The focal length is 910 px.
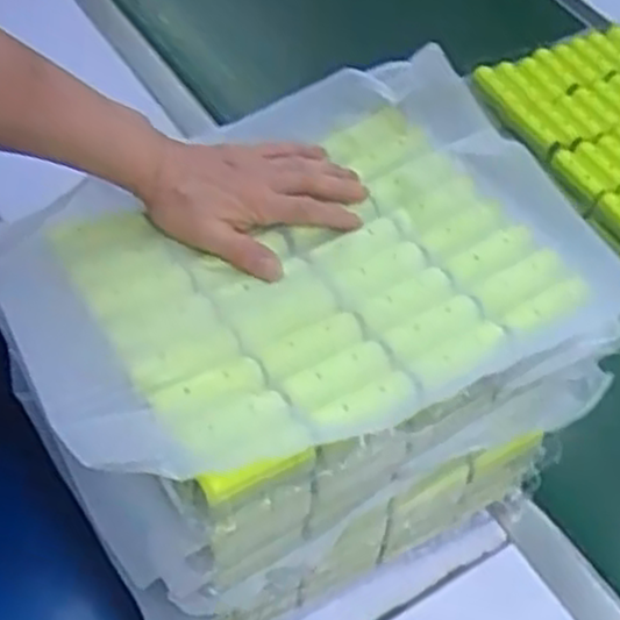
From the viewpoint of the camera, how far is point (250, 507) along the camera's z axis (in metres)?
0.556

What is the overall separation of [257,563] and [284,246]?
0.231 m

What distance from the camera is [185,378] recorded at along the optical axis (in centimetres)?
58.5

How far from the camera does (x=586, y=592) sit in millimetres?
800

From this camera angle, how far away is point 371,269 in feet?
2.193

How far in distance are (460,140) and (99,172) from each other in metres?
0.288

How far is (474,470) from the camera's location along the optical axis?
29.14 inches

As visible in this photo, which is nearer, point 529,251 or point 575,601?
point 529,251

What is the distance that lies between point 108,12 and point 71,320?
83.3cm

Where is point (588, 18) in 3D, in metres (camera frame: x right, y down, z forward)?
(0.437, -0.458, 1.426)

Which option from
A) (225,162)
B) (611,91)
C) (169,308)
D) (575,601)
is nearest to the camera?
(169,308)

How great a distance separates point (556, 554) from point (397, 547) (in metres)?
0.165

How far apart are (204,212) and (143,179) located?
48 millimetres

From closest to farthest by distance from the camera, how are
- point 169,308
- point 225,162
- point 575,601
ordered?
point 169,308
point 225,162
point 575,601

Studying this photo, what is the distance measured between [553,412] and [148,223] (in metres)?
0.344

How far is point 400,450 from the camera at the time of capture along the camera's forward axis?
63.1 cm

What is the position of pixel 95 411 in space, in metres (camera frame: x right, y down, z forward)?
(-0.129, 0.061, 0.553)

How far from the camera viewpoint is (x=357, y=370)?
60.0cm

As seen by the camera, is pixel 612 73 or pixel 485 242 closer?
pixel 485 242

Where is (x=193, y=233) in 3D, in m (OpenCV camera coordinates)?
(-0.084, -0.055, 0.664)

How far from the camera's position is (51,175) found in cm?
111.0

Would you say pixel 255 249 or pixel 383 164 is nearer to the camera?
pixel 255 249

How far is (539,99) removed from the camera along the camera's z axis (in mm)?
1132
